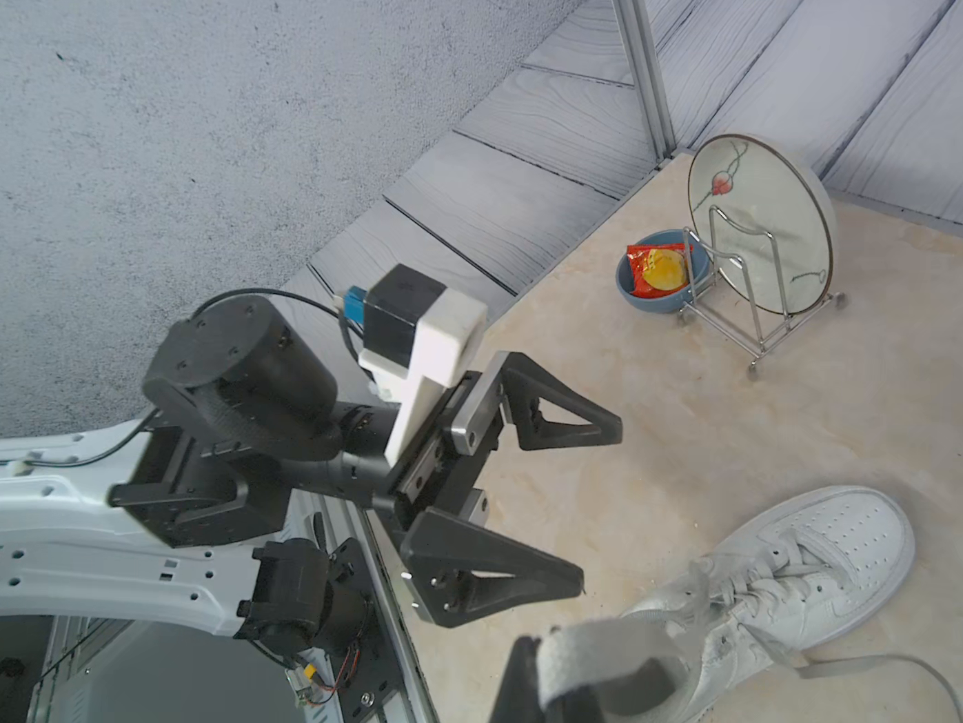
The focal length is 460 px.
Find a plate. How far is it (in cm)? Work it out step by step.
Location: (751, 179)
Endpoints: (706, 143), (827, 291)
Size in the image = sqrt((827 - 706)^2 + (291 - 143)^2) = 191 px
Physical size: about 16.8 cm
Distance from the camera = focal length * physical size / size in the image = 460 * 16.8 / 191 = 40.5 cm
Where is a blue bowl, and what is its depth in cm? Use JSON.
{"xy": [673, 236], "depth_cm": 59.9}
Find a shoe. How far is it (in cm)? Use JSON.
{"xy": [811, 567], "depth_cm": 31.9}
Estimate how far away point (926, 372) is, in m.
0.421
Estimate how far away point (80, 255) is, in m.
0.493
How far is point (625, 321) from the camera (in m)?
0.607
